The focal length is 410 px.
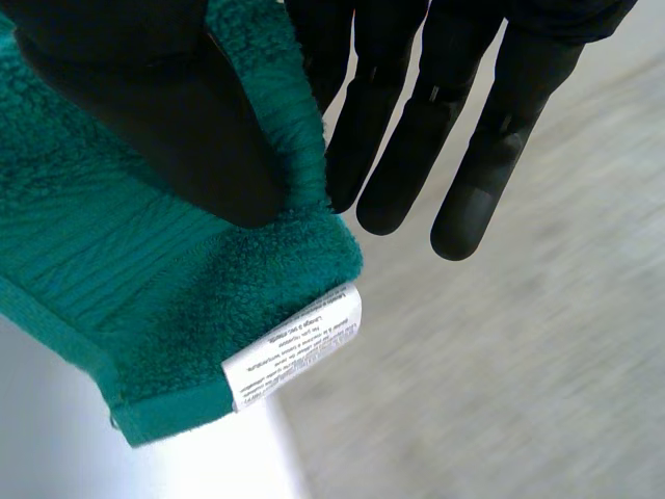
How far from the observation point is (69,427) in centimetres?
27.8

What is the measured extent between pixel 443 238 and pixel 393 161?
31mm

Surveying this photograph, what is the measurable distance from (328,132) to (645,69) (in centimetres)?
47.6

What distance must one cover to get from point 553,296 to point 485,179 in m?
0.483

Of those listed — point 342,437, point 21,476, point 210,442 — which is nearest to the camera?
point 21,476

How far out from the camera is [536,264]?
0.545 meters

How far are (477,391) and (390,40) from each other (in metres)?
0.497

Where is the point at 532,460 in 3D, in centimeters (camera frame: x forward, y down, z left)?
(47.6, 25.1, -23.9)

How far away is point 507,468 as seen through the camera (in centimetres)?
48.0

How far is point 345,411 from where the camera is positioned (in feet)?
1.814

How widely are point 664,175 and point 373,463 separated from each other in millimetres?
535

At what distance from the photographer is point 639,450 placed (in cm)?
44.8

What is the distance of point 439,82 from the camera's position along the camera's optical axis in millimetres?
126

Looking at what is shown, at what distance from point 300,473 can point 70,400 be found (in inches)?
13.83

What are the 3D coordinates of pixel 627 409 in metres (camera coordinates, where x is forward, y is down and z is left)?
(0.464, 0.186, -0.341)

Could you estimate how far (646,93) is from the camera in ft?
1.889

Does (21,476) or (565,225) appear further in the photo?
(565,225)

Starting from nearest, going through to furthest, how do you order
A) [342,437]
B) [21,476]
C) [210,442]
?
1. [21,476]
2. [210,442]
3. [342,437]

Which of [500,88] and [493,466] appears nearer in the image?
[500,88]

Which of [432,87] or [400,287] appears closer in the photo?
[432,87]

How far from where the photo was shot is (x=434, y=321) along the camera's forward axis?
0.559 m

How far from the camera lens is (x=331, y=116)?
0.698 meters

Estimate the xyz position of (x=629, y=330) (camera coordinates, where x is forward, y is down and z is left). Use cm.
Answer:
(48.7, 10.1, -36.1)
